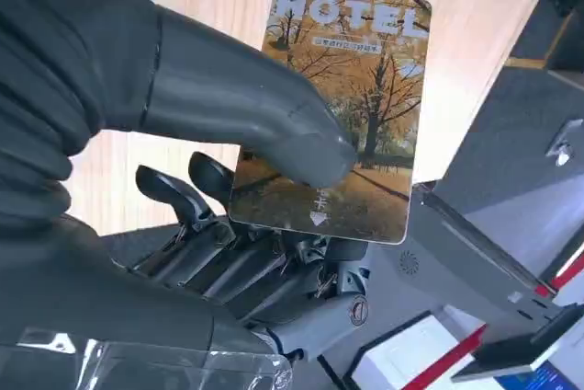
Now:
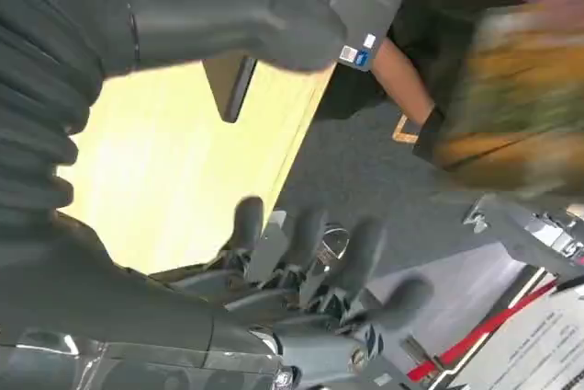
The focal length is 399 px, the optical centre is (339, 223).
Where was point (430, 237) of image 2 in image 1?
[512, 172]
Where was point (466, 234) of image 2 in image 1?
[547, 168]
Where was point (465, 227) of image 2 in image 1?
[546, 160]
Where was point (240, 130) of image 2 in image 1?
out of view
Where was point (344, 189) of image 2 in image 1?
hidden
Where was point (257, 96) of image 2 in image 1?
out of view
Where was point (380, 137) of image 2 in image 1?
hidden
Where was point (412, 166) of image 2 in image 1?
[504, 91]
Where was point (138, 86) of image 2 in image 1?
out of view
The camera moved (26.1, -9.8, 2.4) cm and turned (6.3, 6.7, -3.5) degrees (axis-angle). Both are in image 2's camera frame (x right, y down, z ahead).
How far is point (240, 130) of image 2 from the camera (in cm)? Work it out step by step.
Same point in image 1: out of view, so can't triangulate
Depth ≈ 48.1 cm
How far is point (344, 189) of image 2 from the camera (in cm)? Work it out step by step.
Same point in image 1: hidden, so can't triangulate
Depth ≈ 207.1 cm
